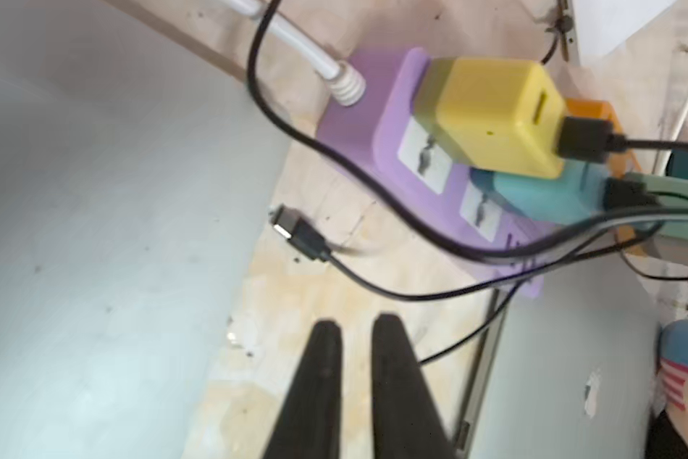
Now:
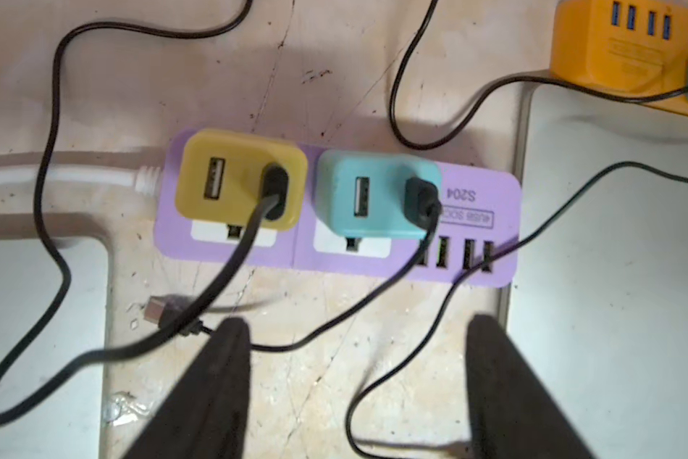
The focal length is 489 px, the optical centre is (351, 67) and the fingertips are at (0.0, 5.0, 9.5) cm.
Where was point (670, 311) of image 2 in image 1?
[564, 355]
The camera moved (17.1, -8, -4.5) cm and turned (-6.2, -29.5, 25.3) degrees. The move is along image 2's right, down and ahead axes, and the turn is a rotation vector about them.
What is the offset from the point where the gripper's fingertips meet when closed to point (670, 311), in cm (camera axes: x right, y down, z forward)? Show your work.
Same point in image 1: (564, 355)
Lens distortion: small
Without the rotation = (564, 355) rotated by (6.2, 29.5, -25.3) degrees = (1146, 185)
Shift in x = 1146 - 670 = 476 px
Pixels from centre = 1146 - 351 = 795 px
Depth = (focal length * move right - pixels from centre * move ahead) / shift = (489 * 17.1 - 795 * (-4.5)) / 476 = (8361.9 - (-3577.5)) / 476 = 11939.4 / 476 = 25.1 cm
Right of the camera ≈ 16.4 cm
Down from the camera ≈ 11.7 cm
Offset = (right, down, depth) - fingertips = (16.4, 11.7, 25.1) - (0.0, 5.0, 9.5) = (16.4, 6.7, 15.6) cm
Between the fingers? no
